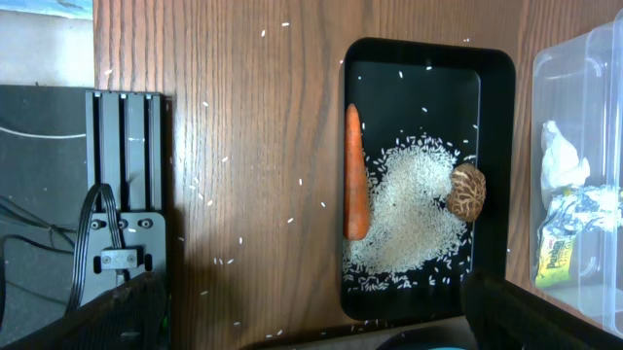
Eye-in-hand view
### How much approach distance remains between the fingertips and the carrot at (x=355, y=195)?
The carrot at (x=355, y=195) is 0.200 m ahead.

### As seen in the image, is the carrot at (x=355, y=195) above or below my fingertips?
The carrot at (x=355, y=195) appears above the fingertips in the image.

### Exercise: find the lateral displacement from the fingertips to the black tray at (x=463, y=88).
Close to 0.168 m to the right.

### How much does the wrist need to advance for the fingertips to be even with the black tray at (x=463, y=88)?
0.290 m along the approach axis.

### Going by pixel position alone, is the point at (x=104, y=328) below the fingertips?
Yes.

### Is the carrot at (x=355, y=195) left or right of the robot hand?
For the carrot at (x=355, y=195), it's right.

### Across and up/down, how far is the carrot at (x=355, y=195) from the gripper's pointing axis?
Go 0.041 m to the right and 0.082 m down.

